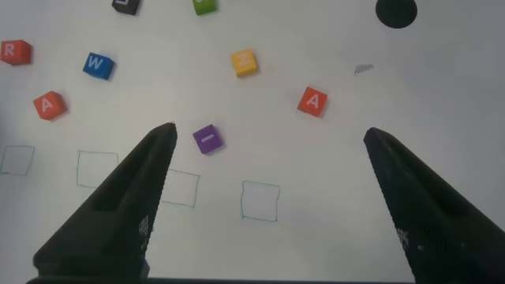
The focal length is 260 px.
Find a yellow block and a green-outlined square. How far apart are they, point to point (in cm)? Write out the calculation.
Yellow block: at (242, 57), depth ≈ 35.0 cm
Green-outlined square: at (18, 153), depth ≈ 36.2 cm
Difference in the image plane ≈ 34.7 cm
Depth difference = 36.2 − 35.0 = 1.2 cm
Total distance = √(difference in the image plane² + depth difference²) = √(34.7² + 1.2²) = 34.7 cm
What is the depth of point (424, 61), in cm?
35.9
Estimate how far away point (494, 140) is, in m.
0.342
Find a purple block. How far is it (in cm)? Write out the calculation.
Location: (209, 142)
Edge pixels: (202, 128), (213, 150)
Size in the image = √((213 − 202)² + (150 − 128)²) = 25 px
True size ≈ 3.2 cm
Depth = focal length × true size ÷ size in the image = 260 × 3.2 ÷ 25 = 33.3 cm
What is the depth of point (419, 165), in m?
0.091
